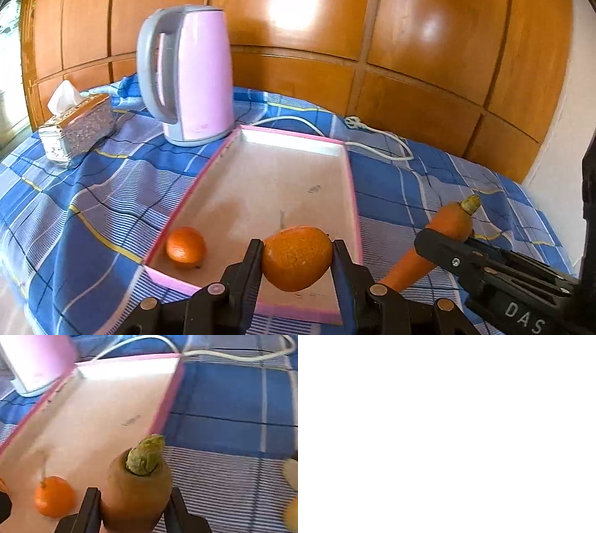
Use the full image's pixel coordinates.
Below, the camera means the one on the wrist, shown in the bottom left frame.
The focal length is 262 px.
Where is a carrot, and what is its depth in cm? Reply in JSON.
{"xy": [134, 498], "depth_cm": 10.2}
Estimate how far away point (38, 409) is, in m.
0.358
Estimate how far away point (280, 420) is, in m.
0.255
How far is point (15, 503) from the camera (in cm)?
25.9
